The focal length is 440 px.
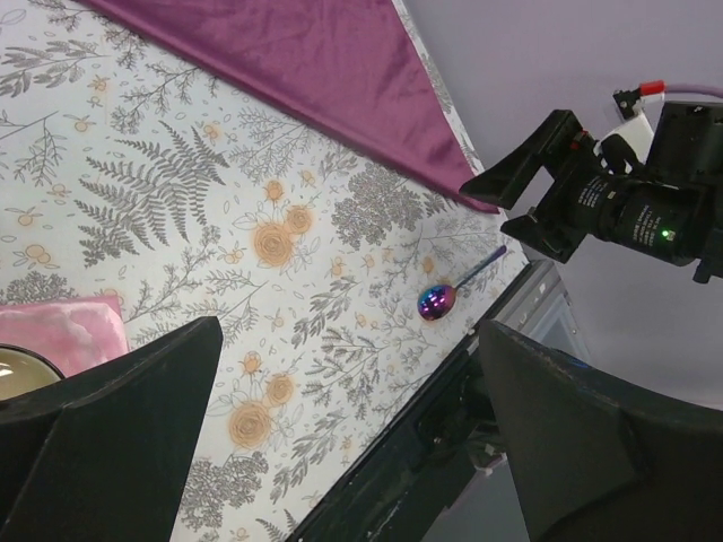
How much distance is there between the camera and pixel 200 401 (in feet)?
0.431

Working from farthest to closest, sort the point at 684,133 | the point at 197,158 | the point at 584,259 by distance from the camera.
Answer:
the point at 584,259 > the point at 197,158 > the point at 684,133

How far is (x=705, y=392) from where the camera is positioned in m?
0.671

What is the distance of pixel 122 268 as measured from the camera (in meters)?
0.359

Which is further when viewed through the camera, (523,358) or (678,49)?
(678,49)

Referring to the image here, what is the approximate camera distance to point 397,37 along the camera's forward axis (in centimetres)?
59.0

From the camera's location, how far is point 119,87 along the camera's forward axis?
37.8 cm

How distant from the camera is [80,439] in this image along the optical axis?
7.5 cm

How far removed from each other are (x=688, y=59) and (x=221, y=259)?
1.786 ft

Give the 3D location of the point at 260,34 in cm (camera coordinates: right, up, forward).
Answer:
(-9.8, 25.6, 46.7)

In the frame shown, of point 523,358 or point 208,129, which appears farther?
point 208,129

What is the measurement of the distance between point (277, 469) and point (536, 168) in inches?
14.50

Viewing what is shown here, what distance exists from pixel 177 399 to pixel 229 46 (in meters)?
0.427

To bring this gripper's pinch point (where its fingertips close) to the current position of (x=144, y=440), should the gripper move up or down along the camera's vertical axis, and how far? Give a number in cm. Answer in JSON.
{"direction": "down", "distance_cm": 1.9}

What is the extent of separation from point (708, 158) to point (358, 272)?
1.051 feet

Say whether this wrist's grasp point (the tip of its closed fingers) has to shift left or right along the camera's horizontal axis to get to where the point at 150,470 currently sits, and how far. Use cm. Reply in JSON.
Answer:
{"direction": "left", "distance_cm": 4.5}

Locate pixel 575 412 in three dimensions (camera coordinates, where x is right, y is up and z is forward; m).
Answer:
(0.043, -0.027, 0.085)

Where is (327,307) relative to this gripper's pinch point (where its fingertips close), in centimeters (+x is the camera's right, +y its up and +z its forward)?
(-2.6, -1.6, 31.9)

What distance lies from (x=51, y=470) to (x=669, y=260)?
0.402 metres

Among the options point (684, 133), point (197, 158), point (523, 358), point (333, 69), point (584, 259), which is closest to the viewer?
point (523, 358)

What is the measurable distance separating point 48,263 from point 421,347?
0.389 m

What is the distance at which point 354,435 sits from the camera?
0.466 meters

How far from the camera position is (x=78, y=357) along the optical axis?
0.322 metres

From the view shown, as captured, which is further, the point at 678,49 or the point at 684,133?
the point at 678,49

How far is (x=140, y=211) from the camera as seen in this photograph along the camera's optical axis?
374 millimetres

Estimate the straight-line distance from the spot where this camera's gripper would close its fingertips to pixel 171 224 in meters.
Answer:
0.292

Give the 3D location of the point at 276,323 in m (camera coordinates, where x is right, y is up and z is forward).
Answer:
(-0.074, -0.047, 0.432)
